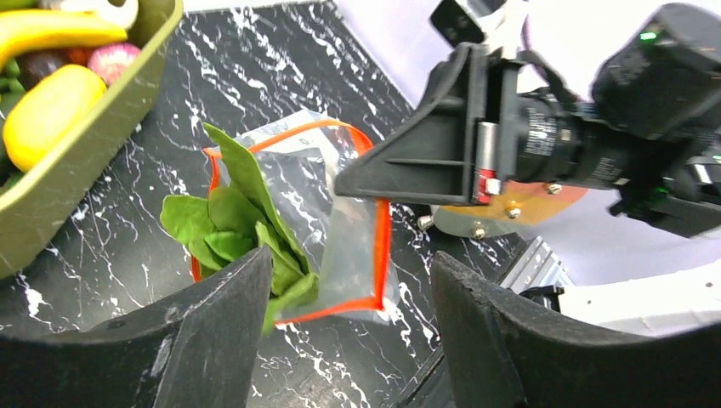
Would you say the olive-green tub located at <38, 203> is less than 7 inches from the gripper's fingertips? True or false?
False
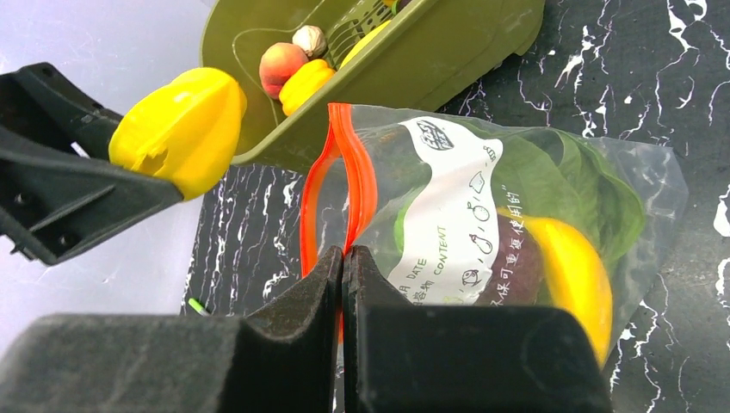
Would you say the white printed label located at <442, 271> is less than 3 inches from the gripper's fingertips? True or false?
True
